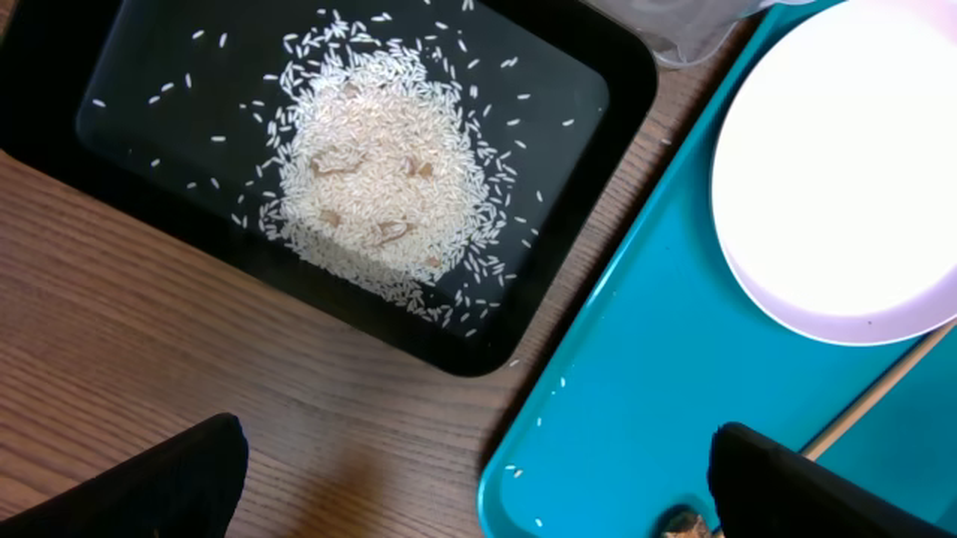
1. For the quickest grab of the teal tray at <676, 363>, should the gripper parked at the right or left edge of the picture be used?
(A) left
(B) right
B
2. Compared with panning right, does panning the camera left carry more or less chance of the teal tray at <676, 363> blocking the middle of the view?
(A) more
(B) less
B
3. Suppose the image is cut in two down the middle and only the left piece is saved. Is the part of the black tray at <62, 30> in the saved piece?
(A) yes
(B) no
A
